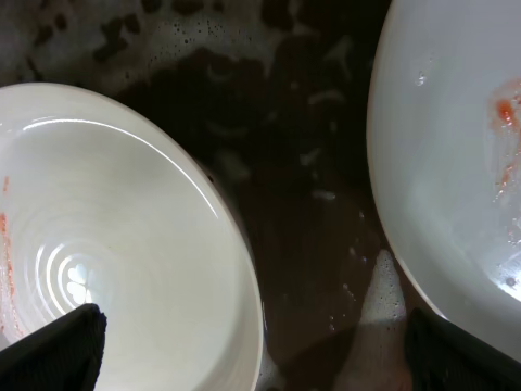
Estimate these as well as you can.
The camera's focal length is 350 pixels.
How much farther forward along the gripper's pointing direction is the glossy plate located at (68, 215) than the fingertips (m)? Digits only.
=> 0.077
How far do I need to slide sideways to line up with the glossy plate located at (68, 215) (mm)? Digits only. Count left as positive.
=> +89
